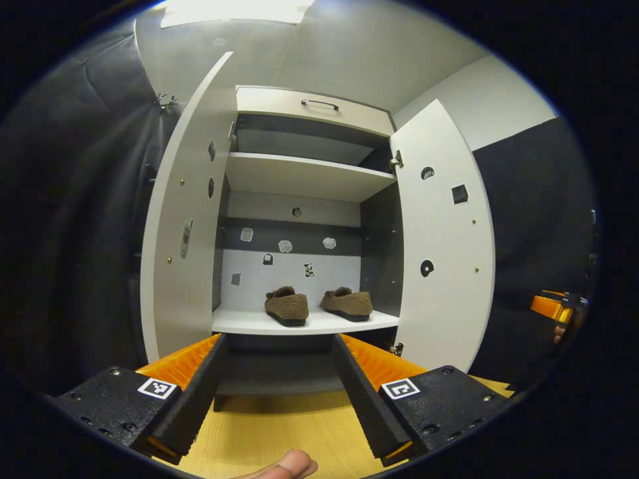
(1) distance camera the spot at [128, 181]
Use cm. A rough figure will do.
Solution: 53
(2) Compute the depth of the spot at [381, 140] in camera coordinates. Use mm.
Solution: 608
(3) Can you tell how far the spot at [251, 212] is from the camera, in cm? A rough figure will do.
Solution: 69
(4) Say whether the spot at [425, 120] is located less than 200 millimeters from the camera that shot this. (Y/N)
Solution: N
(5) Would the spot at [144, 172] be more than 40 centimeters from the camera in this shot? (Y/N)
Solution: Y
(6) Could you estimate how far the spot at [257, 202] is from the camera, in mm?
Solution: 701
